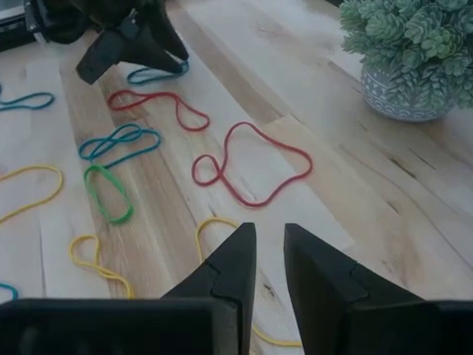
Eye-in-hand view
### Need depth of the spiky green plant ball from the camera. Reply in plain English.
The z-distance from the camera to the spiky green plant ball is 8.4 inches.

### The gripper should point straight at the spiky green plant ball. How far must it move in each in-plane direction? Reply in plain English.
The alignment correction needed for the spiky green plant ball in the gripper's own frame is 5.2 inches to the right and 2.6 inches up.

